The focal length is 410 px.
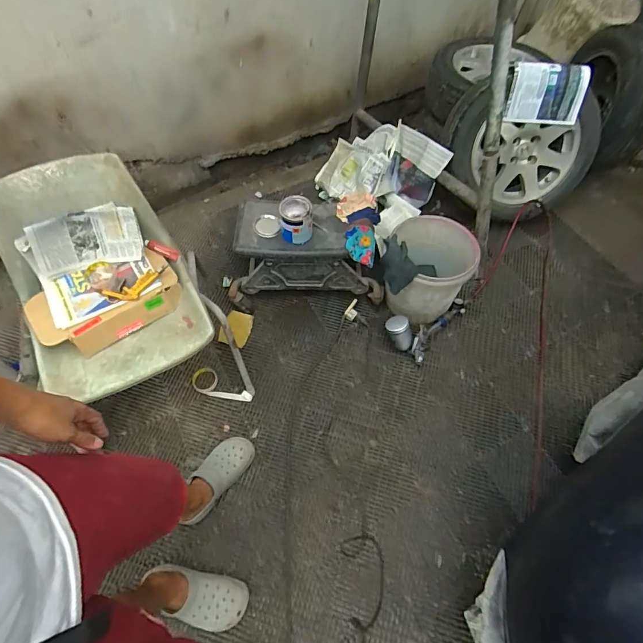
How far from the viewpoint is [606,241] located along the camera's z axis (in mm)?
1799

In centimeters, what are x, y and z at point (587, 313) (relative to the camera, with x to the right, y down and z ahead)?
(98.7, -3.2, 151.7)

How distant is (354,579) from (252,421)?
1.767 ft

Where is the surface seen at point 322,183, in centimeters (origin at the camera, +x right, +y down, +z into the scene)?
(0.6, -60.7, 176.3)

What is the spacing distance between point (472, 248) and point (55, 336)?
1.257 m

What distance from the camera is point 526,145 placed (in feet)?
4.878

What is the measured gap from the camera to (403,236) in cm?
140.4

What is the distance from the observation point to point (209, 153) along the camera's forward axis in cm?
190.6

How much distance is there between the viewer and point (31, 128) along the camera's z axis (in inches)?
57.12

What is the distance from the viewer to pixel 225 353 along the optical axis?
4.746 ft

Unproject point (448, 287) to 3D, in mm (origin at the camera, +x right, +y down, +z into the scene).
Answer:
(396, -107, 1270)

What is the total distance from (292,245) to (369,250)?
250 millimetres

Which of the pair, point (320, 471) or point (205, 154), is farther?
point (205, 154)

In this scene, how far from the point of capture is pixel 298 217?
4.024 feet

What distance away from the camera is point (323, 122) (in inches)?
81.85

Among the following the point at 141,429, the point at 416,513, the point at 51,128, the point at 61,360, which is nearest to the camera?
the point at 61,360

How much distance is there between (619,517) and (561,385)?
0.761m

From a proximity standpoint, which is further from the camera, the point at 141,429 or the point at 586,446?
the point at 141,429

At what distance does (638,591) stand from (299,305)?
121.9 centimetres

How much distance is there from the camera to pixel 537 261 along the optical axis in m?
1.576

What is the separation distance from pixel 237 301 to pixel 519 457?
1079 mm

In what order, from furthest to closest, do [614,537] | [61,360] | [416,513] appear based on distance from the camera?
1. [416,513]
2. [61,360]
3. [614,537]

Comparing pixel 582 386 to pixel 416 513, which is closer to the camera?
pixel 416 513
